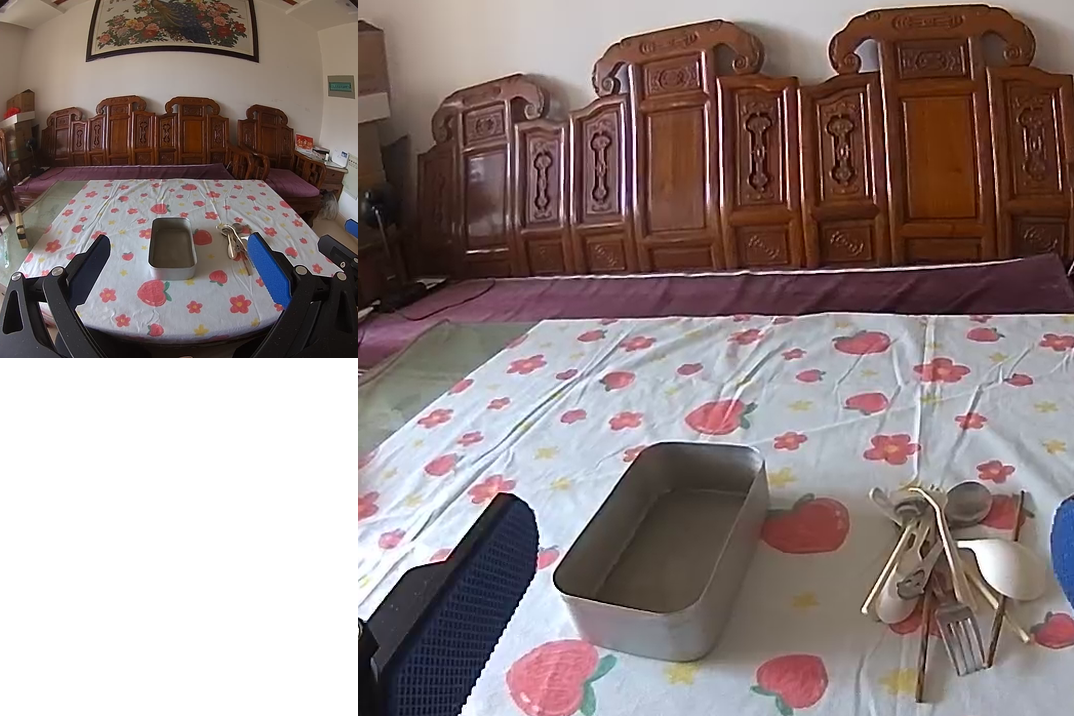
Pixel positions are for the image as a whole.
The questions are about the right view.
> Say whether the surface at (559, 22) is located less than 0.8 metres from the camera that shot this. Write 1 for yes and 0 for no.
0
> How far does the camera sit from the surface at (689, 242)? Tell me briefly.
It's about 1.694 metres away.
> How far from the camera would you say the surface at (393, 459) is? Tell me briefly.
Roughly 0.740 metres.
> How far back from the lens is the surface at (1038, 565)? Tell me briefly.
Roughly 0.411 metres from the viewpoint.
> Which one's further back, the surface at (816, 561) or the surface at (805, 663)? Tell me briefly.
Farther: the surface at (816, 561)
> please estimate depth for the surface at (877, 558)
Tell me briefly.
Its depth is about 0.480 metres.
